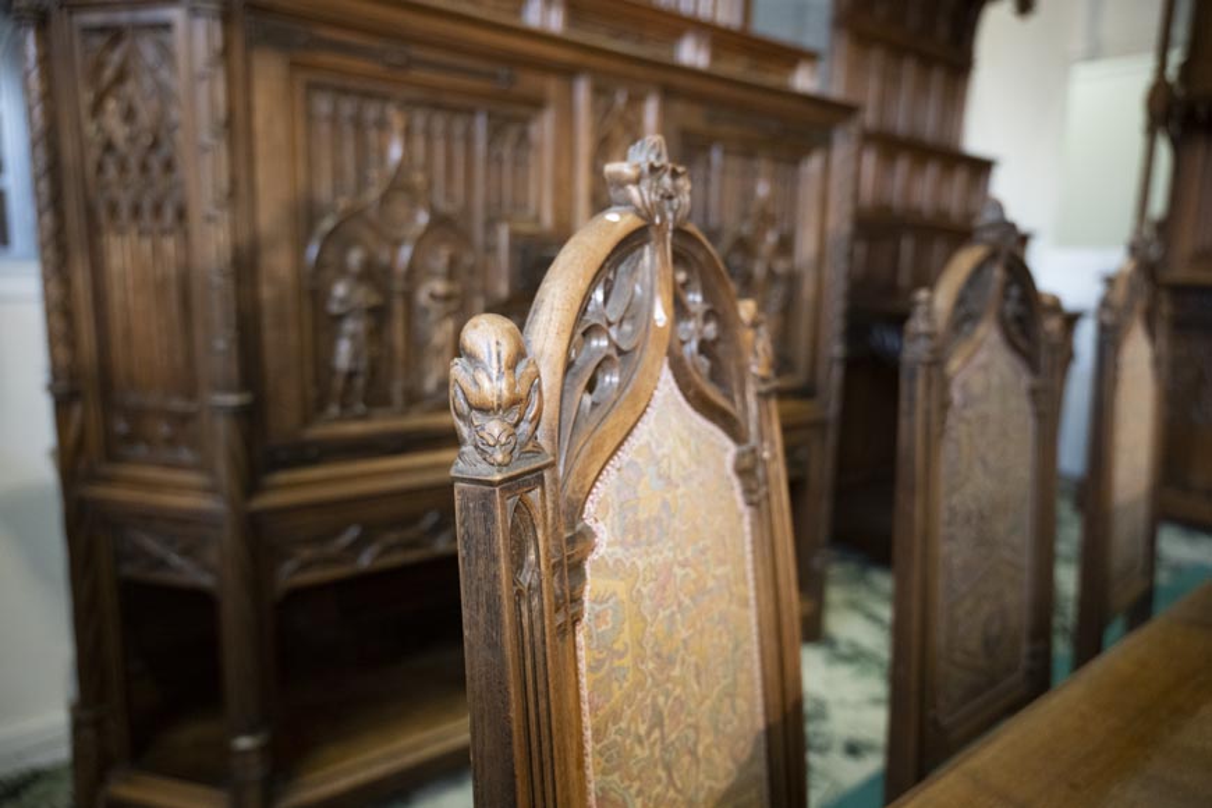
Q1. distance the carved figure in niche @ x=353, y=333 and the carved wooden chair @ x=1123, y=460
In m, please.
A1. They're about 1.182 metres apart.

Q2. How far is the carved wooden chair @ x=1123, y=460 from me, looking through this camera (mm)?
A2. 1769 millimetres, roughly.

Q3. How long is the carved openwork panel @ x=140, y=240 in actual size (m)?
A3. I'd put the carved openwork panel @ x=140, y=240 at 0.605 metres.

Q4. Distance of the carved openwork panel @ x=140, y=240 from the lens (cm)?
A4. 161.2 centimetres or so.

